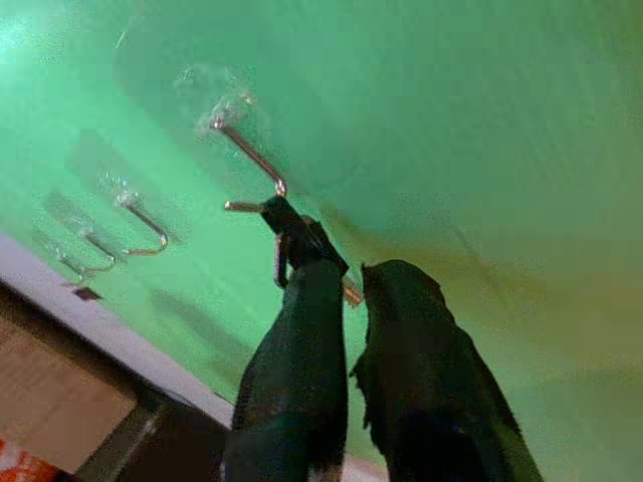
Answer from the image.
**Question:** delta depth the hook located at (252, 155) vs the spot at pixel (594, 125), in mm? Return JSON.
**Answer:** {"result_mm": 43}

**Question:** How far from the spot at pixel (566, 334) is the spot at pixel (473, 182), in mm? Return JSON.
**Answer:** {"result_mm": 52}

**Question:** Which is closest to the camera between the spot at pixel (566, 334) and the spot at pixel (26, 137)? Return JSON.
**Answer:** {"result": "spot at pixel (566, 334)"}

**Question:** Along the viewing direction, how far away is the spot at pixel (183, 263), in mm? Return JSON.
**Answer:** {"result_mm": 202}

